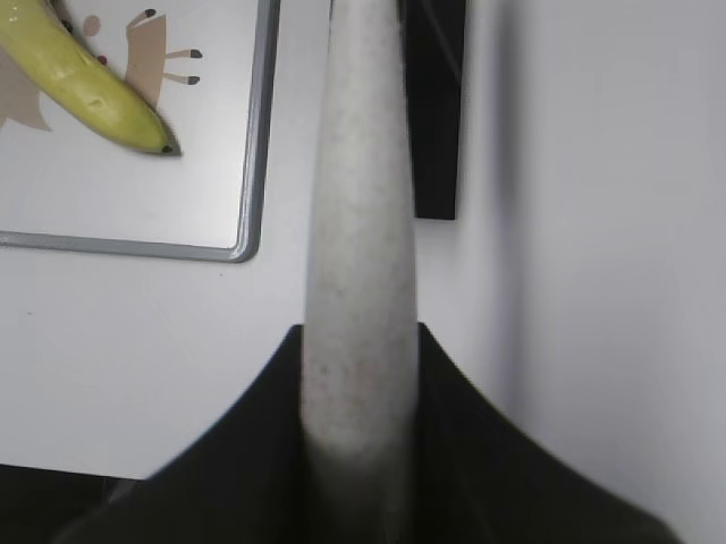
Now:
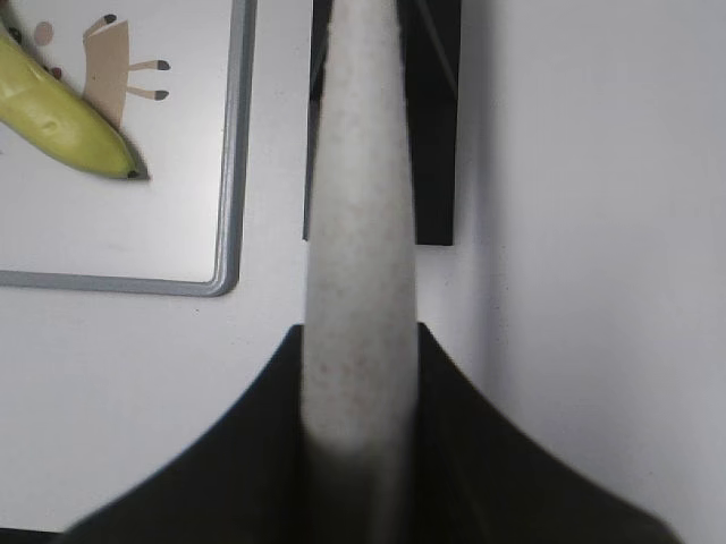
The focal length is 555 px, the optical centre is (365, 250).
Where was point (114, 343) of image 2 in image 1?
[144, 303]
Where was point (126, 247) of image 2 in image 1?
[158, 216]
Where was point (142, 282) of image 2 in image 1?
[171, 248]
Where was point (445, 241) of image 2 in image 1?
[448, 217]
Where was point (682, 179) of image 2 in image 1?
[669, 159]
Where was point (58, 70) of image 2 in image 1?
[103, 58]
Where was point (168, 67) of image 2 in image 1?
[200, 55]
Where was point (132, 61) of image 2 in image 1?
[168, 50]
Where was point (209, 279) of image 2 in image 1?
[232, 245]
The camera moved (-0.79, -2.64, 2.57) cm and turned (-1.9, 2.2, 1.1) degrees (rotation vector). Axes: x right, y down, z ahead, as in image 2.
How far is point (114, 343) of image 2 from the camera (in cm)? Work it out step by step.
In image 1: (144, 303)
Lens distortion: small
With the camera's turn undone = (144, 303) rotated by (1.9, -2.2, -1.1) degrees = (120, 290)
Parallax in y = 290 − 343 = -53 px
Pixels from centre = 290 − 250 = 40 px
Depth = (focal length × move down − pixels from centre × move ahead) / parallax = (555 × (-2.64) − 40 × 2.57) / (-53) = (-1465.2 − 102.8) / (-53) = -1568 / (-53) = 29.6 cm
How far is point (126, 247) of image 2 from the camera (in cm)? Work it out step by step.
In image 1: (158, 216)
Lens distortion: small
With the camera's turn undone = (158, 216) rotated by (1.9, -2.2, -1.1) degrees = (132, 201)
Parallax in y = 201 − 247 = -46 px
Pixels from centre = 201 − 250 = -49 px
Depth = (focal length × move down − pixels from centre × move ahead) / parallax = (555 × (-2.64) − (-49) × 2.57) / (-46) = (-1465.2 − (-125.93)) / (-46) = -1339.27 / (-46) = 29.1 cm
